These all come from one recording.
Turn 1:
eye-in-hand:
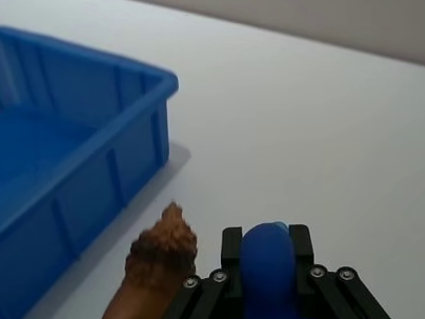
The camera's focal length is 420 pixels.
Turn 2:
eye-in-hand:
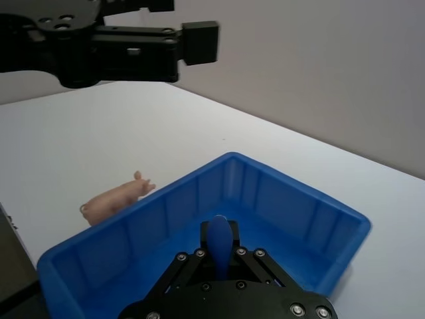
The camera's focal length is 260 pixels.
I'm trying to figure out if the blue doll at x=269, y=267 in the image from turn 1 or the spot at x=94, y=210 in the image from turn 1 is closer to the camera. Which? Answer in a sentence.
The nearer one is the blue doll at x=269, y=267 in the image from turn 1.
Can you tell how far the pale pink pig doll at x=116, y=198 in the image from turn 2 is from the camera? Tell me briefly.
Looks like 30.3 cm.
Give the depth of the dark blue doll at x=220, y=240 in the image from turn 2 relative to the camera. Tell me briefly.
Roughly 14.8 cm from the viewpoint.
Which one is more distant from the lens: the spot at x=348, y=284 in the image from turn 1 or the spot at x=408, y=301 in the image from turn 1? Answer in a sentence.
The farther one is the spot at x=408, y=301 in the image from turn 1.
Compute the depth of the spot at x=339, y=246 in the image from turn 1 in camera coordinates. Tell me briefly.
27.2 cm or so.
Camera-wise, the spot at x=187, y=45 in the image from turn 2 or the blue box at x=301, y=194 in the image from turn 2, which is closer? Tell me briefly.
Closer: the spot at x=187, y=45 in the image from turn 2
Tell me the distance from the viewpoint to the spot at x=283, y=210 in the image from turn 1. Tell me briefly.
Looks like 29.7 cm.
